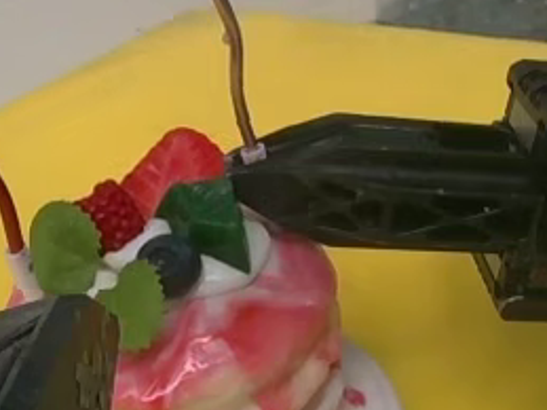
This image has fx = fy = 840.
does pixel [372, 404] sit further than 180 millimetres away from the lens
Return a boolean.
true
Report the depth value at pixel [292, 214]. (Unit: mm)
approximately 200 millimetres
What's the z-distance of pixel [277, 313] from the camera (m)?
approximately 0.188 metres
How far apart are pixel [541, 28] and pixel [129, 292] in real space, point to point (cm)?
approximately 36.2 centimetres
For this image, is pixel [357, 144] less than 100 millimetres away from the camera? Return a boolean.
false
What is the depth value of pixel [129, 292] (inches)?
approximately 6.9 inches
